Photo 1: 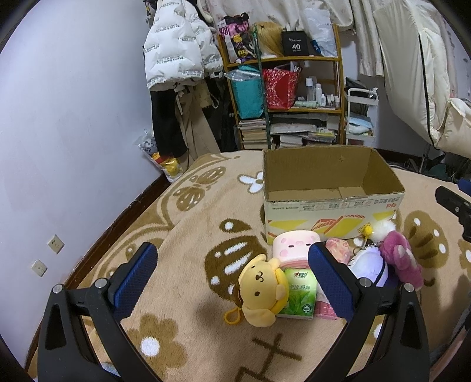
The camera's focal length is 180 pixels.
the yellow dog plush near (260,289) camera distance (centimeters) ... 20.0
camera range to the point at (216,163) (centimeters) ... 60.0
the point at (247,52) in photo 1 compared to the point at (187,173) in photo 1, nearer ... point at (187,173) in photo 1
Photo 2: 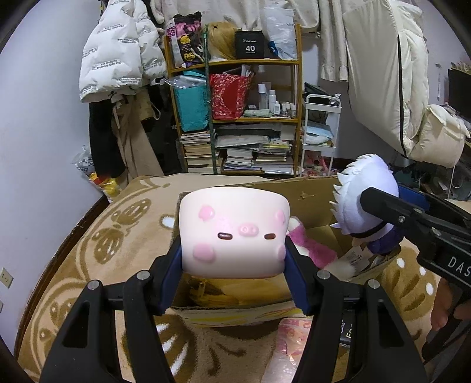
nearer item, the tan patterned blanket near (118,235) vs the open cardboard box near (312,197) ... open cardboard box
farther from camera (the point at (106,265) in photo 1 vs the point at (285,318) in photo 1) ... point at (106,265) in photo 1
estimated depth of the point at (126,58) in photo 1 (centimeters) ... 81.5
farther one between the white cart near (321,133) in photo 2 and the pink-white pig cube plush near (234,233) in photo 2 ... white cart
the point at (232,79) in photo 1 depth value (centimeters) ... 89.1
